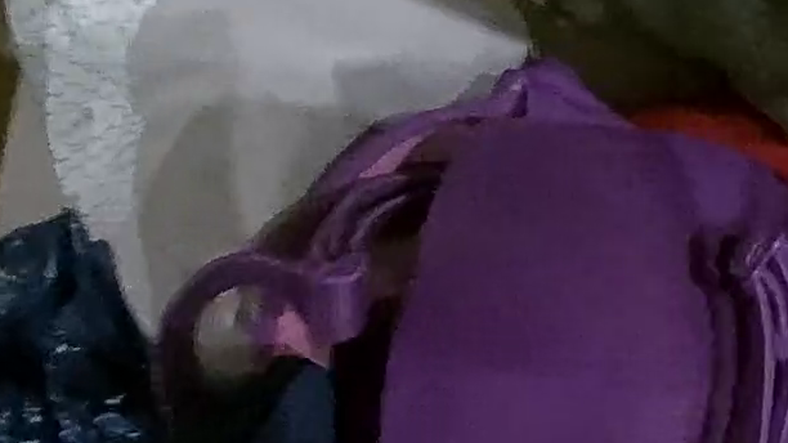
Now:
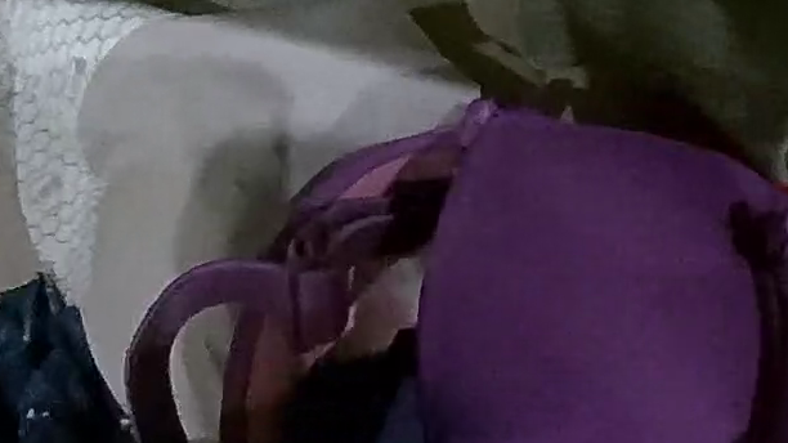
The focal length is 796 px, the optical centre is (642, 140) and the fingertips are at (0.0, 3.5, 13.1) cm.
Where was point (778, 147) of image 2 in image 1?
out of view
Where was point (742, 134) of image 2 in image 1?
[765, 99]
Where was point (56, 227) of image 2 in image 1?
[83, 162]
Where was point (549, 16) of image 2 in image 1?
out of view
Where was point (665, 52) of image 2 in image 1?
[693, 18]
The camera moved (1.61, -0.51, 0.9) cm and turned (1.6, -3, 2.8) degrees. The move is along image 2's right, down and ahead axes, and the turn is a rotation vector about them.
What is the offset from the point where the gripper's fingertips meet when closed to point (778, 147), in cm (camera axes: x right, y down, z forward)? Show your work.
In image 1: out of view, so can't triangulate
Depth by eye ≈ 15.8 cm
Right of the camera = (x - centre x) * depth / focal length = (778 - 642) * 15.8 / 796 = 2.7 cm
Down from the camera = (y - centre y) * depth / focal length = (147 - 140) * 15.8 / 796 = 0.1 cm
Offset = (right, down, depth) - fingertips = (2.7, 0.1, 15.8) - (0.0, 3.5, 13.1) = (2.7, -3.4, 2.7) cm
Is that point where the fingertips would close? no
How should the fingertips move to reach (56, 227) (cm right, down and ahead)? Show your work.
In image 1: (83, 162)
Lens distortion: too large to triangulate
Depth by eye ≈ 14.4 cm
Right of the camera ≈ -13.3 cm
Down from the camera ≈ 2.0 cm
Offset = (right, down, depth) - fingertips = (-13.3, 2.0, 14.4) - (0.0, 3.5, 13.1) = (-13.3, -1.5, 1.3) cm
Is that point where the fingertips would close? no
